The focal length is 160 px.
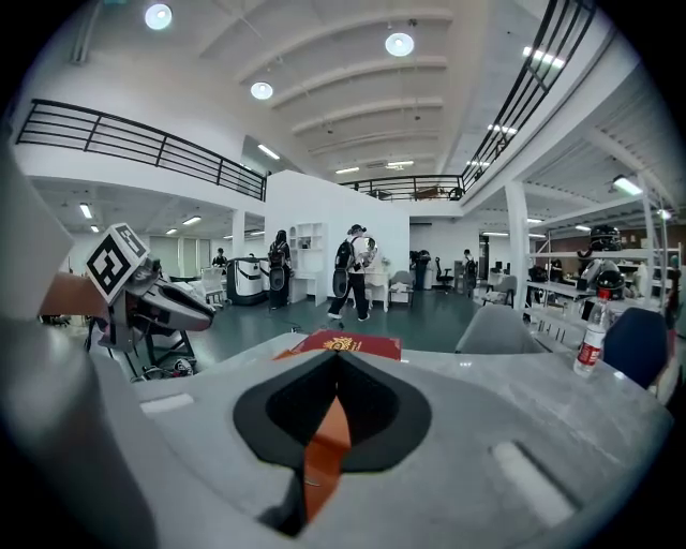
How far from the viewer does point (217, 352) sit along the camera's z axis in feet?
4.901

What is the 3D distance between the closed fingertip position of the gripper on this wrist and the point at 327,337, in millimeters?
397

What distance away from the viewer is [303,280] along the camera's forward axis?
402.8 centimetres

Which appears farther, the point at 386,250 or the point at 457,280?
the point at 457,280

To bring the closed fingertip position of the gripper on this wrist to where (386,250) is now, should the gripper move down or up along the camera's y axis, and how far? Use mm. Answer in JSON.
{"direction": "up", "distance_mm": 479}

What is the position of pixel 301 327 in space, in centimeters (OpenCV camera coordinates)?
(-58.4, 87.4, 234.6)

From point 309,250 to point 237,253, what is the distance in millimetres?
1902

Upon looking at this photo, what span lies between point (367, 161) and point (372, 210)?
17.762ft

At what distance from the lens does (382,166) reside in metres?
6.902

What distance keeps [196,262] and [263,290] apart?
6.180 metres

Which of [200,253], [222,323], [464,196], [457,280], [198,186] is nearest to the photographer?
[222,323]

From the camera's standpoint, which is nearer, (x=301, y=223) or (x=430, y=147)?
(x=301, y=223)

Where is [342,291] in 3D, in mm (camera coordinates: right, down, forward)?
(35, 321, 2449)

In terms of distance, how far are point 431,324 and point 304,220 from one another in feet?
11.736

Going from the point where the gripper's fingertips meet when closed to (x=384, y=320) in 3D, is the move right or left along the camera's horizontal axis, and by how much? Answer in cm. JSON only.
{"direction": "right", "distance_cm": 76.2}

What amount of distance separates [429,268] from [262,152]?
7978mm

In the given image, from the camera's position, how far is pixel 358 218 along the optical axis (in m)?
3.522

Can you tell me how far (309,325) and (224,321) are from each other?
58.30 inches

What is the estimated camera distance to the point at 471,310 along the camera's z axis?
2852 mm

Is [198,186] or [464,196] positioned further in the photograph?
[464,196]

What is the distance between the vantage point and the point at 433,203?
13.792 feet

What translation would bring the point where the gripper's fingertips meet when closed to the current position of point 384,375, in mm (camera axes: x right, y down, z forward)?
(40, 25, -2)

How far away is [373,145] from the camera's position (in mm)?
5963

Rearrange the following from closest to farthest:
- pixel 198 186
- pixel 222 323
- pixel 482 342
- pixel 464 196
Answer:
1. pixel 482 342
2. pixel 222 323
3. pixel 198 186
4. pixel 464 196

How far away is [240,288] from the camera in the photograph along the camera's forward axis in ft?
10.407

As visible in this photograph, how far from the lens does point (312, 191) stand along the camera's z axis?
3833mm

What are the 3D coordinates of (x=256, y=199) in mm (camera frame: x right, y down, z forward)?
(-2413, -2032, 4169)
